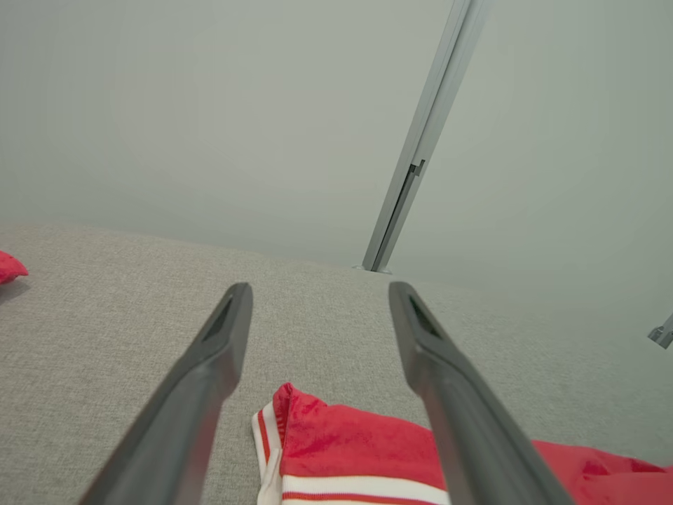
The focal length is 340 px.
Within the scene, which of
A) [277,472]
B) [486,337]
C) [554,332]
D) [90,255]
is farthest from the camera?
[554,332]

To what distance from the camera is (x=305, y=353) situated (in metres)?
0.279

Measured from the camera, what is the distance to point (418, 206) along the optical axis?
2.528 ft

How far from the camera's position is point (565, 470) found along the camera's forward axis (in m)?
0.226

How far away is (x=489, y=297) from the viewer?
20.10 inches

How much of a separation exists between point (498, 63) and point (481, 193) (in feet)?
0.835

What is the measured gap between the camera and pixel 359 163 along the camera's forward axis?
695 mm

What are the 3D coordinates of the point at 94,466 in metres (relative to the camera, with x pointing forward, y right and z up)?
(0.164, -0.125, -0.110)

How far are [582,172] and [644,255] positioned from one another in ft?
1.205

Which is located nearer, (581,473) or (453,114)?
(581,473)

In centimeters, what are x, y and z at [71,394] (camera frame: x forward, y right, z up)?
(19.5, -16.0, -8.5)

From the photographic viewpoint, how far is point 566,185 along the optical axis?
80.1 centimetres

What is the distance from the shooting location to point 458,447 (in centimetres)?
6.0

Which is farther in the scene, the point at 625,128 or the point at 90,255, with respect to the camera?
the point at 625,128

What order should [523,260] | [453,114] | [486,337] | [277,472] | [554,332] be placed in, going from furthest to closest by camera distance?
[523,260]
[453,114]
[554,332]
[486,337]
[277,472]

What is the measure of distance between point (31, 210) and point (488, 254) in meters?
0.978

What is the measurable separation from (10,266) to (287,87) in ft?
1.633

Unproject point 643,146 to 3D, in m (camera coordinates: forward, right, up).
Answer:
(0.784, 0.699, 0.243)

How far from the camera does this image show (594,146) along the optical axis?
2.515 ft

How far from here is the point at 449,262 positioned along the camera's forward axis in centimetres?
85.1

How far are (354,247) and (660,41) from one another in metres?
0.744

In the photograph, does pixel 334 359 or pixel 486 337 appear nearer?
pixel 334 359

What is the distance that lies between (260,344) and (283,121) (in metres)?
0.479
